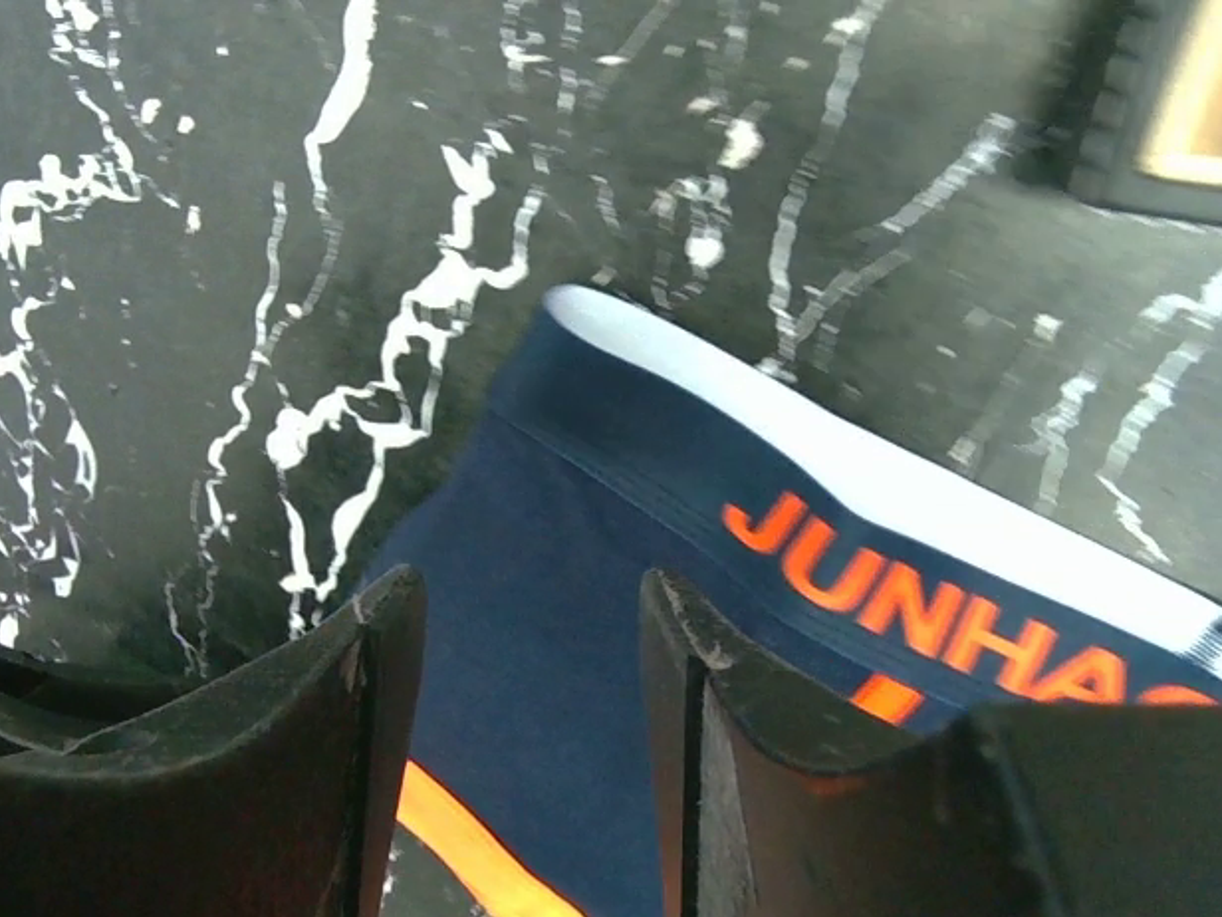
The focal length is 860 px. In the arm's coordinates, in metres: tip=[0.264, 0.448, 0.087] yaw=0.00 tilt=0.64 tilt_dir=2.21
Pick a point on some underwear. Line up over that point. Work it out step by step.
Underwear: pixel (649, 457)
Going straight down, the gripper lands at: (643, 471)
Gap right in the picture ~ 0.001 m
Gap up in the picture ~ 0.004 m
Picture right, in the arm's axes = (cos(yaw), sin(yaw)) = (cos(0.00), sin(0.00)) = (1.000, 0.000)
Picture up, in the arm's axes = (-sin(yaw), cos(yaw)) = (0.000, 1.000)
Move = gap right * picture right + gap up * picture up = 0.001 * (1.000, 0.000) + 0.004 * (0.000, 1.000) = (0.001, 0.004) m
New position = tip + move = (0.264, 0.448) + (0.001, 0.004) = (0.265, 0.452) m
Length of the move = sqrt(0.001**2 + 0.004**2) = 0.004 m
Lined up before moving (within 0.02 m)? 0.004 < 0.02, so yes
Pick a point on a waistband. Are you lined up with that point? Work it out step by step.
Waistband: pixel (848, 530)
Going straight down, the gripper lands at: (643, 471)
Gap right in the picture ~ 0.048 m
Gap up in the picture ~ -0.005 m
Picture right, in the arm's axes = (cos(yaw), sin(yaw)) = (cos(0.00), sin(0.00)) = (1.000, 0.000)
Picture up, in the arm's axes = (-sin(yaw), cos(yaw)) = (0.000, 1.000)
Move = gap right * picture right + gap up * picture up = 0.048 * (1.000, 0.000) + (-0.005) * (0.000, 1.000) = (0.048, -0.005) m
New position = tip + move = (0.264, 0.448) + (0.048, -0.005) = (0.312, 0.443) m
Length of the move = sqrt(0.048**2 + (-0.005)**2) = 0.048 m
Lined up (within 0.02 m)? 0.048 >= 0.02, so no
